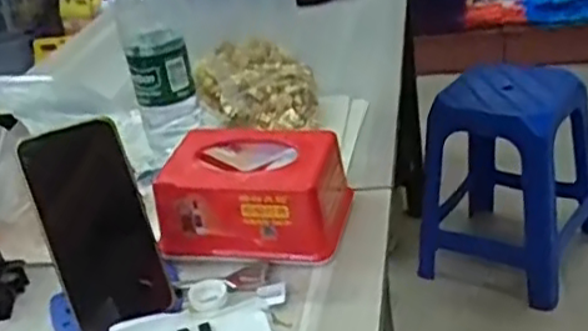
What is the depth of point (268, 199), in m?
0.613
